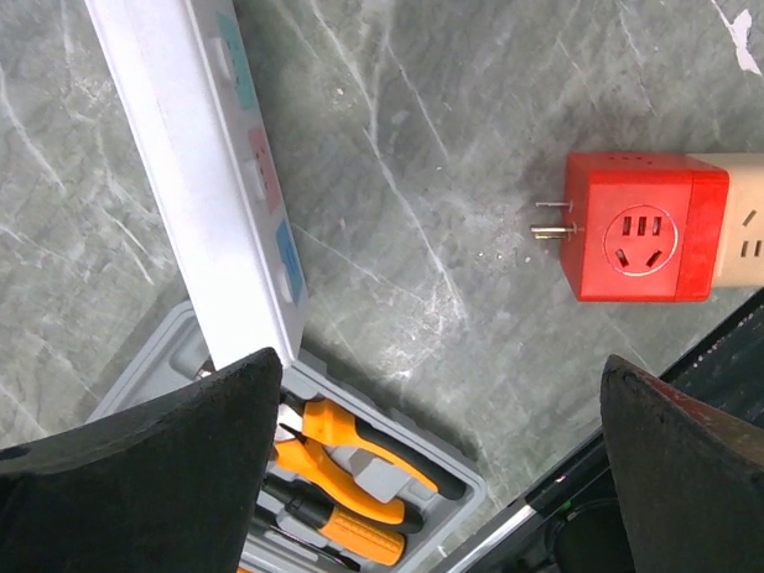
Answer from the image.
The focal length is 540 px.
[request] If a robot used the white power strip @ 206,186's position as its estimate of where the red cube @ 639,241 is, which way would that estimate be off in the image, right or left?
[reply] Left.
[request] Which way, left or right in the image, would the red cube @ 639,241 be shoved if the white power strip @ 206,186 were pushed straight into it?
[reply] Right.
